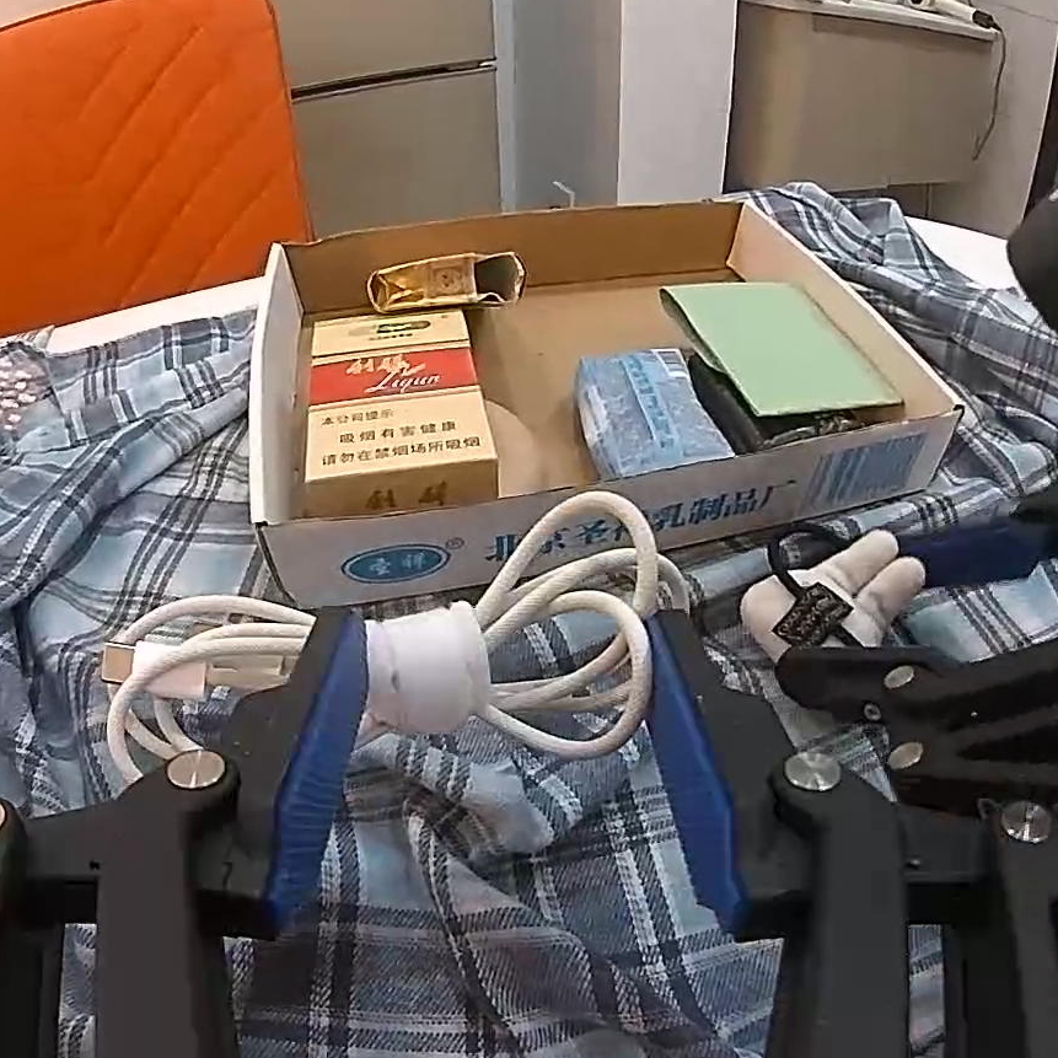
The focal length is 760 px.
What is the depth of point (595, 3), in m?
1.149
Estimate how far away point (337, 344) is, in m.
0.262
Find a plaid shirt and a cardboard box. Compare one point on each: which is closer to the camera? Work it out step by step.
Plaid shirt: pixel (508, 1007), depth ≈ 12.5 cm
Cardboard box: pixel (398, 429), depth ≈ 22.5 cm
Depths: 12.5 < 22.5
Closer to the camera: plaid shirt
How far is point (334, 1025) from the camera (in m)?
0.127
